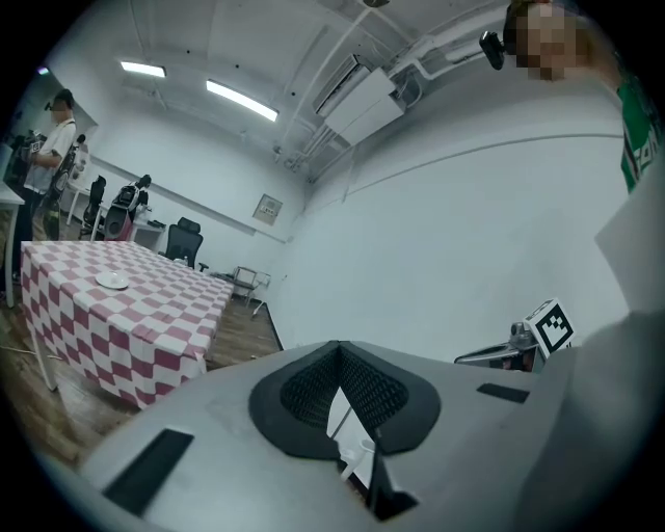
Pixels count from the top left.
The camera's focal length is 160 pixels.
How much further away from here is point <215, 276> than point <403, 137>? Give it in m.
1.17
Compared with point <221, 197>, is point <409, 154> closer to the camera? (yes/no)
Yes.
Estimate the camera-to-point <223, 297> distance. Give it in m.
0.84
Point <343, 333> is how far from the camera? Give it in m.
1.08
